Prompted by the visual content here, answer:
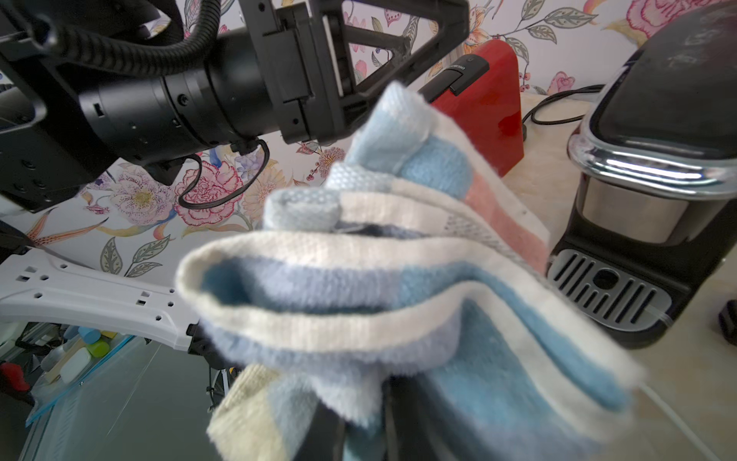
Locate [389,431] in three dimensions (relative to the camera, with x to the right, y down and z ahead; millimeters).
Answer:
(7, 45, 58)

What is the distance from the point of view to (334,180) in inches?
2.73

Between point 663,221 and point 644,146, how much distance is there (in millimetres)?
50

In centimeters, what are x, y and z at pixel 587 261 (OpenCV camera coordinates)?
(28.4, 4.8, 32.0)

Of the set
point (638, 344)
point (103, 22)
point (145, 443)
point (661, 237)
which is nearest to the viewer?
point (103, 22)

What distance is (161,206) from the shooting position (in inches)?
22.31

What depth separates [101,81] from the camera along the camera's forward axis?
12.6cm

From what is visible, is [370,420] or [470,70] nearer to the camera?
[370,420]

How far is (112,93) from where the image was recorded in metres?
0.127

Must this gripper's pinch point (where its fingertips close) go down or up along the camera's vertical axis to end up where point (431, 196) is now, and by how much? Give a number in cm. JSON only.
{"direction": "up", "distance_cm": 5.7}

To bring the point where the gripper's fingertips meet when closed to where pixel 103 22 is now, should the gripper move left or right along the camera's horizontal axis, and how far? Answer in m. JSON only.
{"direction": "left", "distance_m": 0.109}

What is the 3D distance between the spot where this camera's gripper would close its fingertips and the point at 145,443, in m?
0.577

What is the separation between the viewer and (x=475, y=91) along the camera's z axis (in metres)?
0.377

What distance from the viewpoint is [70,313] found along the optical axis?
0.277 metres

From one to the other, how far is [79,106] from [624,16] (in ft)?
2.327

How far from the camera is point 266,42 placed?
0.109 m

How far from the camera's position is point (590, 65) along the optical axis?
50.5 cm

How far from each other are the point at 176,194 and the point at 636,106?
71.5 centimetres

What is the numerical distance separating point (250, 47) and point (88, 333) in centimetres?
84.3

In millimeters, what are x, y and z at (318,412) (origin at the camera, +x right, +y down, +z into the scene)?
(-10, 43, 62)

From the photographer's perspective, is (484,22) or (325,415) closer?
(325,415)

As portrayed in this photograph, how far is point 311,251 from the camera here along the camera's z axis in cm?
6.1

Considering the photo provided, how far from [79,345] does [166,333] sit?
1.933 feet

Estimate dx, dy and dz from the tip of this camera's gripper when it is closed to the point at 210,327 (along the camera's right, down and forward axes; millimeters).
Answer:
(-34, -29, -38)

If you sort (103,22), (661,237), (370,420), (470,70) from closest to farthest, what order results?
1. (370,420)
2. (103,22)
3. (661,237)
4. (470,70)

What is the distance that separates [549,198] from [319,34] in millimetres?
457
